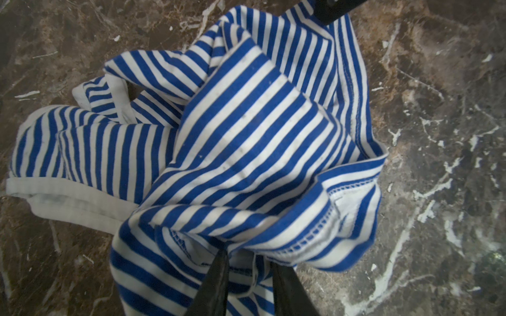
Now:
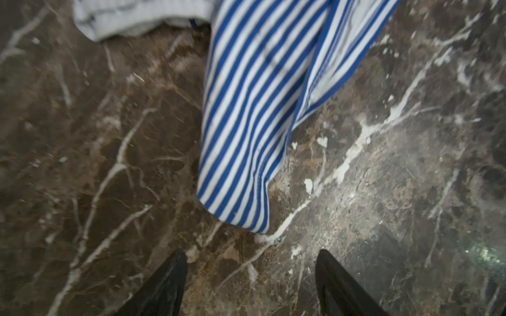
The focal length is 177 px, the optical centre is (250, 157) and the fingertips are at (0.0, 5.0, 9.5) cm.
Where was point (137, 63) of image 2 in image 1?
[86, 241]
